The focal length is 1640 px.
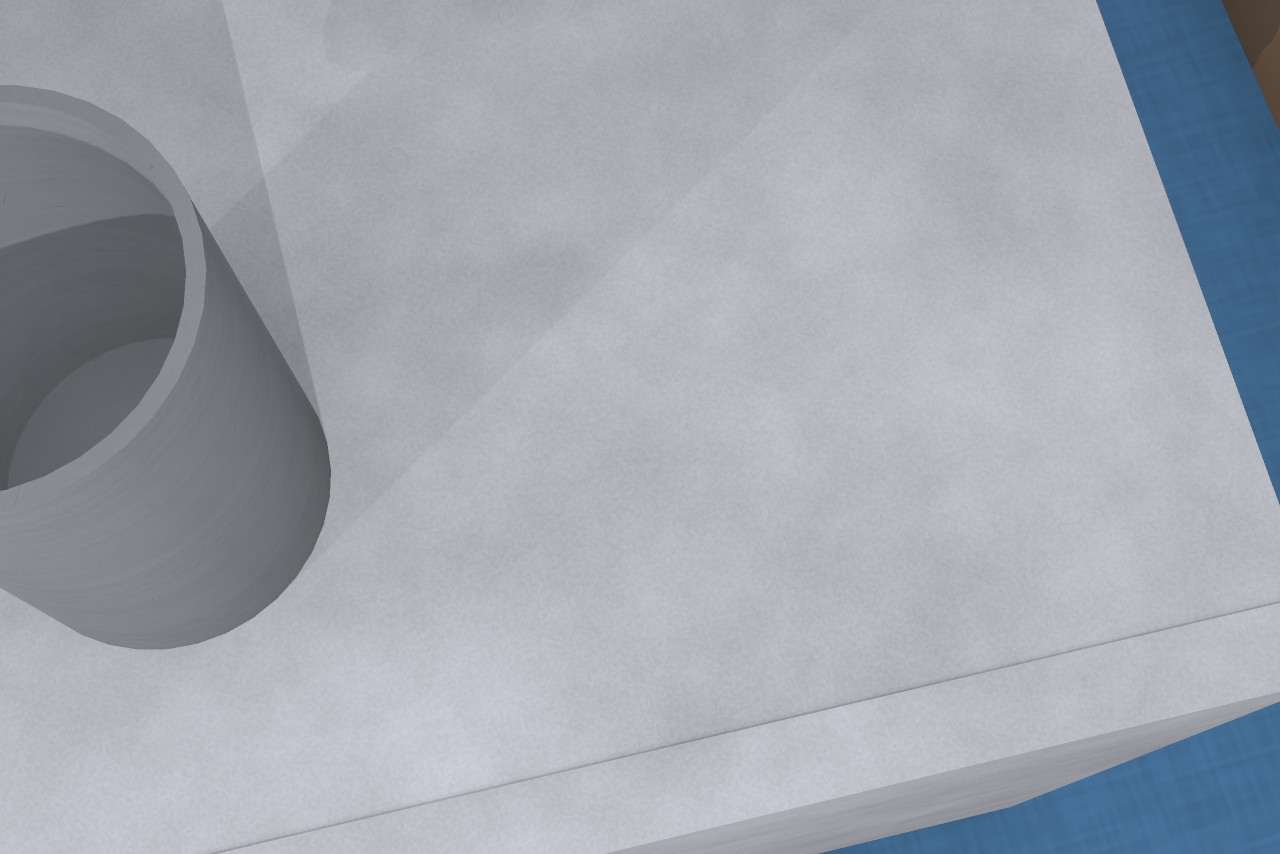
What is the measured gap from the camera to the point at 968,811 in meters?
0.570

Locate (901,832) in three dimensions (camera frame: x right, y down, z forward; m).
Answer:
(0.098, 0.152, 0.616)

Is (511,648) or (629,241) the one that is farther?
(629,241)

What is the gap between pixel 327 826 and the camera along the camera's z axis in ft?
1.063

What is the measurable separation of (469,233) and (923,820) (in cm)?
29.0

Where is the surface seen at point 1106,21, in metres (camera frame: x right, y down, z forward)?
(0.209, -0.182, 0.736)

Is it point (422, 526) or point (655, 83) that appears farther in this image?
point (655, 83)

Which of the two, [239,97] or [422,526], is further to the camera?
[239,97]

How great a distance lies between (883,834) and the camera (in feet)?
1.940

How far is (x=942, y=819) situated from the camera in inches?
23.06

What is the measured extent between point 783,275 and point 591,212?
0.045 metres

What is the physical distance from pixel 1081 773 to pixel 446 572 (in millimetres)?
238

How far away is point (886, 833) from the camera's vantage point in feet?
1.931

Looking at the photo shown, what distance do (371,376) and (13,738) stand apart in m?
0.103

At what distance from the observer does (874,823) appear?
0.483 metres

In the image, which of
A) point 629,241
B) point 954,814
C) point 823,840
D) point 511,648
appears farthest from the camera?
point 954,814

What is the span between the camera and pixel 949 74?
1.233ft

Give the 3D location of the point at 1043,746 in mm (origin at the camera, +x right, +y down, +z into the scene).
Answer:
(81, 64, 329)

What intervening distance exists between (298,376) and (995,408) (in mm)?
149

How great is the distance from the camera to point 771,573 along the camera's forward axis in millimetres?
340

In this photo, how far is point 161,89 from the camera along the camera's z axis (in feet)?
1.227

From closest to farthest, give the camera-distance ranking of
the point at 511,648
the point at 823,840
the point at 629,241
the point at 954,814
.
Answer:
the point at 511,648 → the point at 629,241 → the point at 823,840 → the point at 954,814

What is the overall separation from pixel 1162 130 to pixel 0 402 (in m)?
0.543
